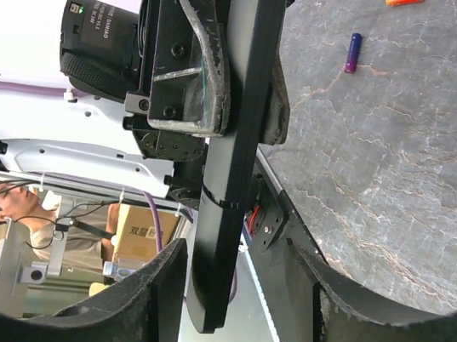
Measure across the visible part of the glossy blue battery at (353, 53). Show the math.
Physical size ≈ 4.4 cm
Edge pixels: (349, 72), (358, 33)
Size in pixels = sqrt((358 - 349)^2 + (72 - 33)^2) = 40 px
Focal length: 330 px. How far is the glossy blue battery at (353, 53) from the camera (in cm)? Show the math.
Depth = focal length * physical size / size in pixels = 330 * 4.4 / 40 = 36.3 cm
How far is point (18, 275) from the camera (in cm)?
72.7
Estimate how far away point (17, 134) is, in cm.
32.0
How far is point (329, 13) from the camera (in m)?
0.442
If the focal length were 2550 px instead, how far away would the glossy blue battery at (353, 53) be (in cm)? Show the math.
Depth = focal length * physical size / size in pixels = 2550 * 4.4 / 40 = 280.5 cm
